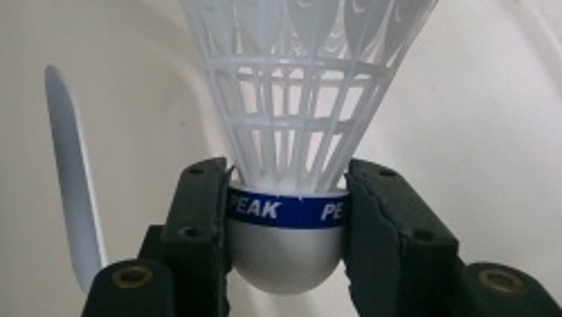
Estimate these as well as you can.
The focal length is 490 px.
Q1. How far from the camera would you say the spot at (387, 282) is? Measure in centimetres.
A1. 7.7 centimetres

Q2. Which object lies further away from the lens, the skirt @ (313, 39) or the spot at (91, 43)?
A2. the spot at (91, 43)

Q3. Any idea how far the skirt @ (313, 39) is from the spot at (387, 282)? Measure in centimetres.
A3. 3.9 centimetres

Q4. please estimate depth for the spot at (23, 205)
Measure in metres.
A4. 0.116 metres

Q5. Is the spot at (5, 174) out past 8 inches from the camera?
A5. no

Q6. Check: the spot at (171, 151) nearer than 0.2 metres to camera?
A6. no

